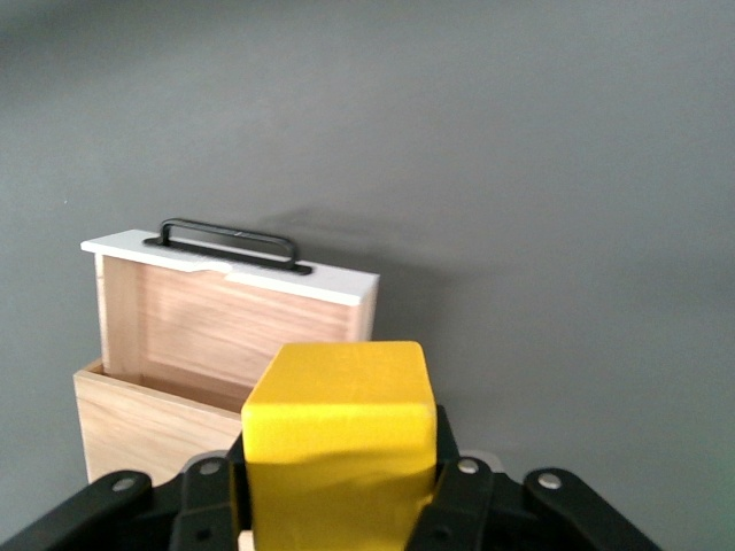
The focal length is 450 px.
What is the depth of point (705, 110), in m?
0.460
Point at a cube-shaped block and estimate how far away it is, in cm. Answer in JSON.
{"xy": [340, 416], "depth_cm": 10.9}
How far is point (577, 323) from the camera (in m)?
0.566
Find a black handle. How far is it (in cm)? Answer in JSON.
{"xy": [287, 266], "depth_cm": 46.9}
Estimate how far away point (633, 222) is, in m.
0.512
